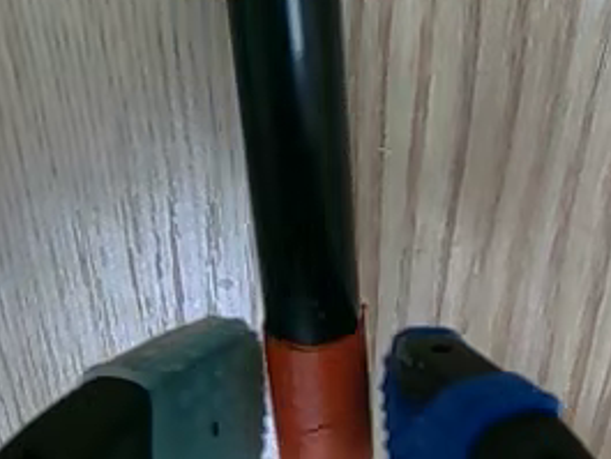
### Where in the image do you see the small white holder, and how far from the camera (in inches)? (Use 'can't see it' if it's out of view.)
can't see it

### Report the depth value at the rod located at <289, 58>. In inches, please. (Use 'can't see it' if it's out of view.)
3.6 inches

